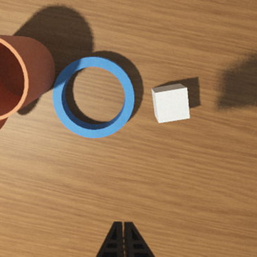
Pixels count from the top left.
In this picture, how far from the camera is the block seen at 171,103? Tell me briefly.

Looks like 30.9 centimetres.

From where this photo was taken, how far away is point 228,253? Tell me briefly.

Estimated at 41.7 centimetres.

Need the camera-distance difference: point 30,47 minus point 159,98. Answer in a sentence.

My estimate is -4.2 centimetres.

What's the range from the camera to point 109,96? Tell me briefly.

Roughly 34.0 centimetres.

